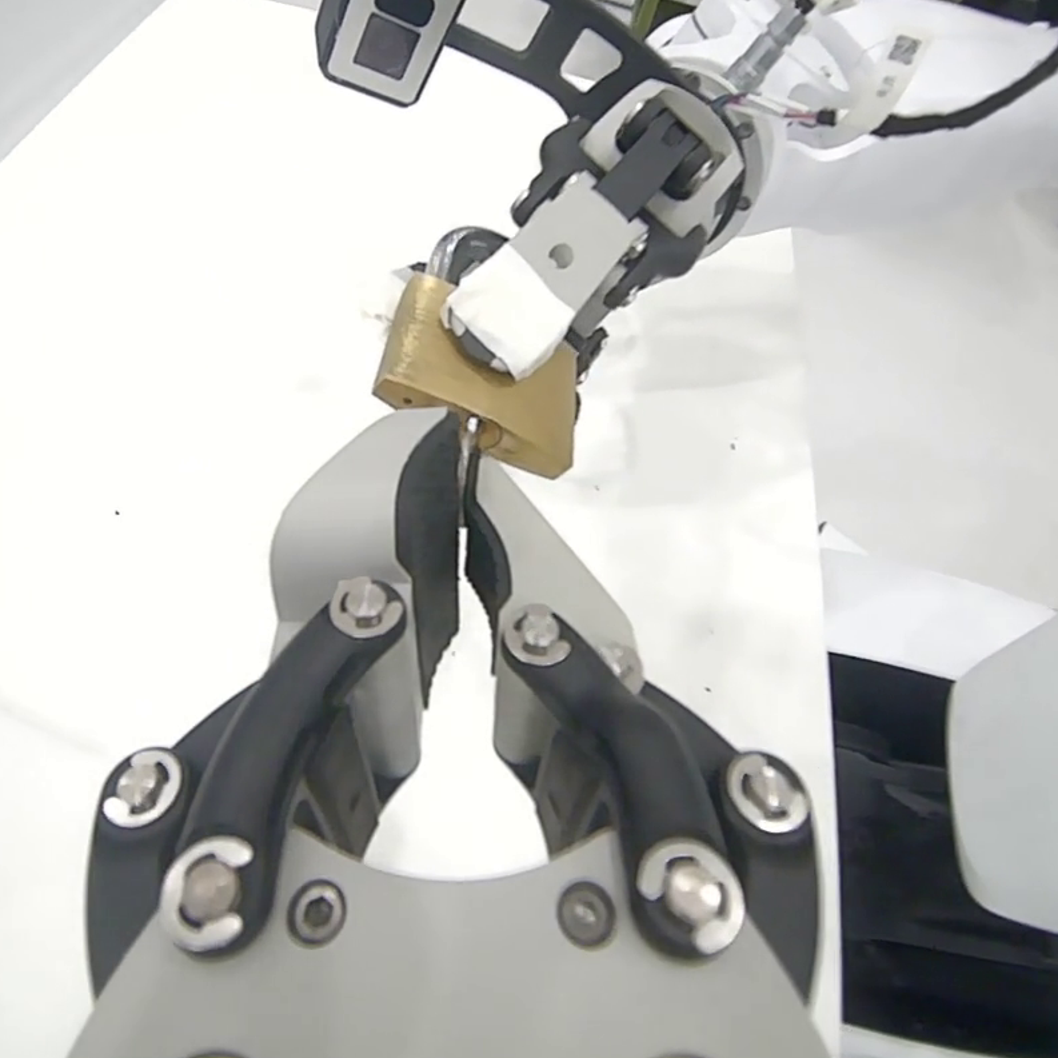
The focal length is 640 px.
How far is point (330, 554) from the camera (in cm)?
9.9
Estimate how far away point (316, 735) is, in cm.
7.4
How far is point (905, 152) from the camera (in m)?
0.268
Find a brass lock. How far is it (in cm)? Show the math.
Location: (523, 422)
Endpoints: (390, 329), (574, 420)
Apparent span = √((574 − 390)² + (420 − 329)²) = 205 px
Real span ≈ 4.5 cm
Depth = focal length × real span / apparent span = 640 × 4.5 / 205 = 14.0 cm
